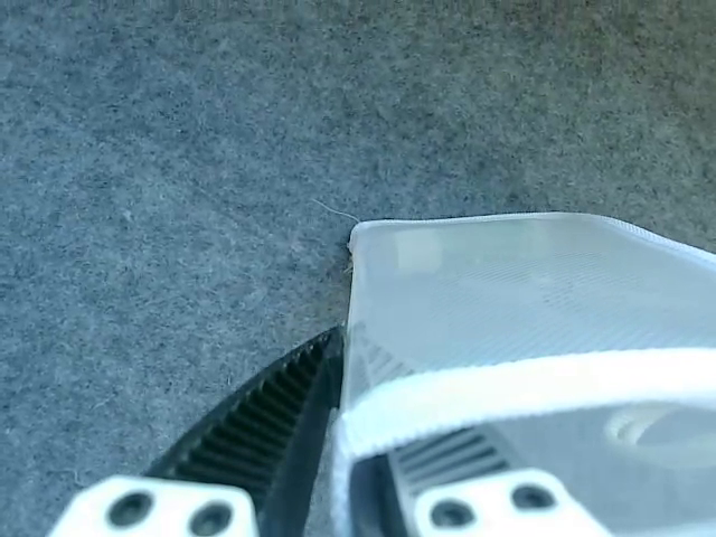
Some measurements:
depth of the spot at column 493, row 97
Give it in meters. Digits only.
0.321

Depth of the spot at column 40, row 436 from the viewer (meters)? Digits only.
0.269

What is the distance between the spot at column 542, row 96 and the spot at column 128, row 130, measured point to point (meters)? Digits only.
0.254

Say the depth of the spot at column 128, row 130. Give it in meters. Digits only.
0.297

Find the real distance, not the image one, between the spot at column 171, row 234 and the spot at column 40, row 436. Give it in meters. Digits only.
0.127

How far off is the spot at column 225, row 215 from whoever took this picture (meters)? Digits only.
0.297

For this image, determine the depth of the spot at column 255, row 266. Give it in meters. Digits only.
0.295

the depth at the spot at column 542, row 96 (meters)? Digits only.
0.322

